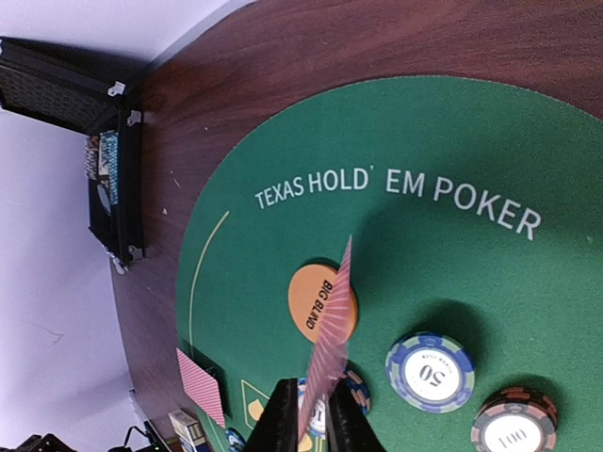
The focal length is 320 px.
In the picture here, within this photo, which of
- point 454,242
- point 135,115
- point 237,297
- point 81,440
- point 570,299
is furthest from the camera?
point 81,440

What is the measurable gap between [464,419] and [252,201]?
0.183m

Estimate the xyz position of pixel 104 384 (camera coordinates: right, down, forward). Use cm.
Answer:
(-52.4, 41.8, 64.2)

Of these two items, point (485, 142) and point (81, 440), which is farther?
point (81, 440)

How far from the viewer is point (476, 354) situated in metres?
0.118

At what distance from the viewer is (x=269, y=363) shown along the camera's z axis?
0.718 ft

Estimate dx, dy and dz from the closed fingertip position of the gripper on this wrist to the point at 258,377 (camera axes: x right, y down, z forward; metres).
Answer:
(-0.039, 0.067, 0.140)

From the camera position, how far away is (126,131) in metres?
0.360

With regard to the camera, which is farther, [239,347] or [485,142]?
[239,347]

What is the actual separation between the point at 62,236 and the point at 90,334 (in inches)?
9.65

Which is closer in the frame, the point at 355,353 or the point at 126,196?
the point at 355,353

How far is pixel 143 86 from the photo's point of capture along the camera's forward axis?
0.371m

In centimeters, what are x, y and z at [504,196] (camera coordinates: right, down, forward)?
(7.6, -1.0, 10.7)

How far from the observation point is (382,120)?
141mm

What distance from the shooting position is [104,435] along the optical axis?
0.633 m

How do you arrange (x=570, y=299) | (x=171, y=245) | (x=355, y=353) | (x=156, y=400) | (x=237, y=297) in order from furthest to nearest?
(x=156, y=400), (x=171, y=245), (x=237, y=297), (x=355, y=353), (x=570, y=299)

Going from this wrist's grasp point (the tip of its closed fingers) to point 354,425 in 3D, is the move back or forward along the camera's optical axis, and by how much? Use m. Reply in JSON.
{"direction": "back", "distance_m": 0.022}

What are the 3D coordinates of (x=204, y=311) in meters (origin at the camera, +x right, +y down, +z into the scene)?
(-0.094, 0.081, 0.280)

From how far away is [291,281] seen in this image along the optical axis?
18.8cm

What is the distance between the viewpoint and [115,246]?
414 mm

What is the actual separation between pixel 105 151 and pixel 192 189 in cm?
23.0

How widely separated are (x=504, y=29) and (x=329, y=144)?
10.4cm

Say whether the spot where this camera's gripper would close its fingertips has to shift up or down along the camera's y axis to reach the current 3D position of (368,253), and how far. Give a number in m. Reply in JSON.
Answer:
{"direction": "up", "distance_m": 0.040}

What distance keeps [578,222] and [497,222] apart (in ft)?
0.111

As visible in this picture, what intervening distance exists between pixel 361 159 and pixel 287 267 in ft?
0.268

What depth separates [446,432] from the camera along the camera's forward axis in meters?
0.127

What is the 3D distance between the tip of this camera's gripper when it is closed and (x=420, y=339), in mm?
56
